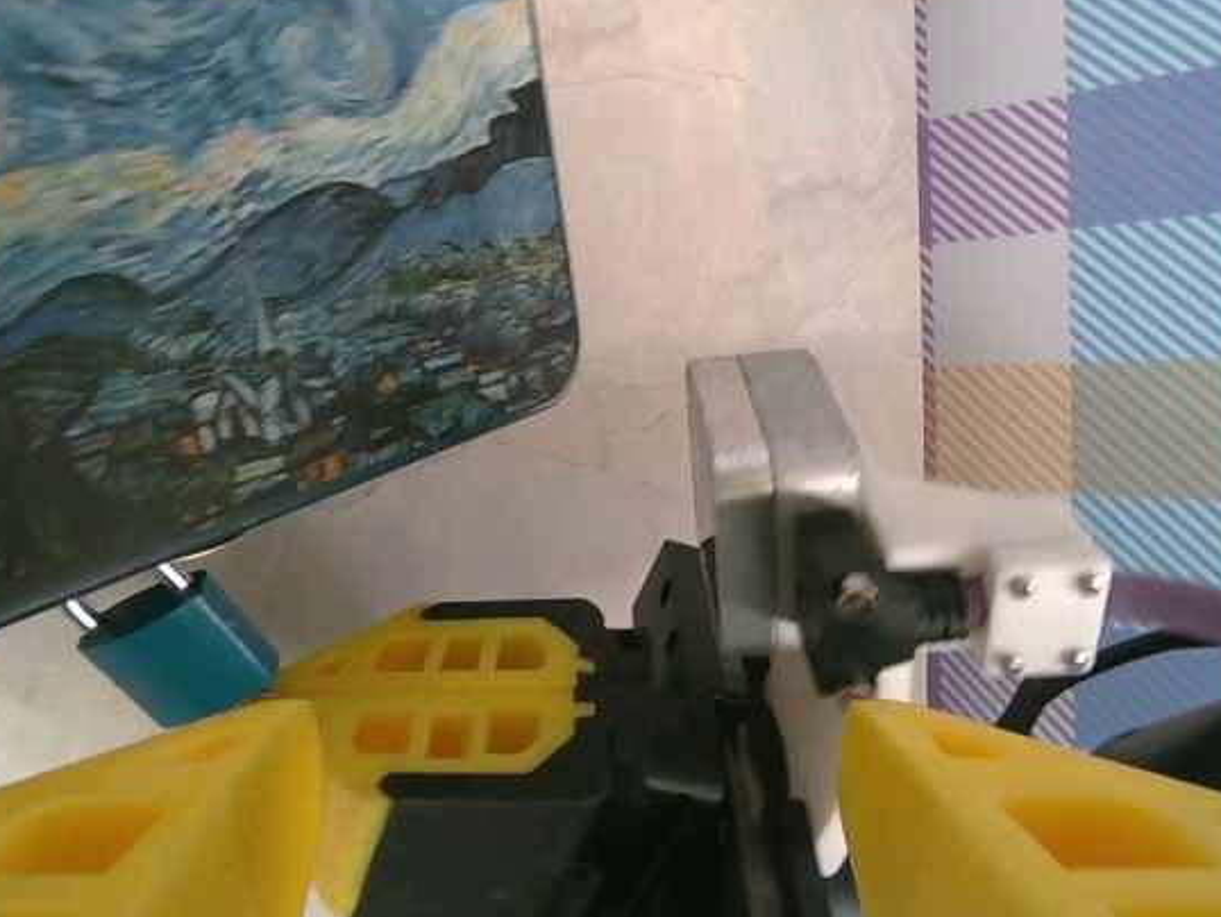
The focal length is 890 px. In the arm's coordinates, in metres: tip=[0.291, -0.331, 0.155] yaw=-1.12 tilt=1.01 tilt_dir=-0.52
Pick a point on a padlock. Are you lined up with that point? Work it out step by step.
Padlock: at (175, 645)
Going straight down, the gripper lands at: (151, 643)
Gap right in the image ≈ 0.004 m
Gap up in the image ≈ -0.001 m
Image right, in the arm's axes = (cos(yaw), sin(yaw)) = (cos(-1.12), sin(-1.12)) = (0.436, -0.900)
Image up, in the arm's axes = (-sin(yaw), cos(yaw)) = (0.900, 0.436)
Move = gap right × image right + gap up × image up = 0.004 × (0.436, -0.900) + (-0.001) × (0.900, 0.436) = (0.001, -0.004) m
Goal = tip + move = (0.291, -0.331) + (0.001, -0.004) = (0.292, -0.335) m
Distance to move = √(0.001² + (-0.004)²) = 0.004 m
Lined up (within 0.02 m)? 0.004 < 0.02, so yes
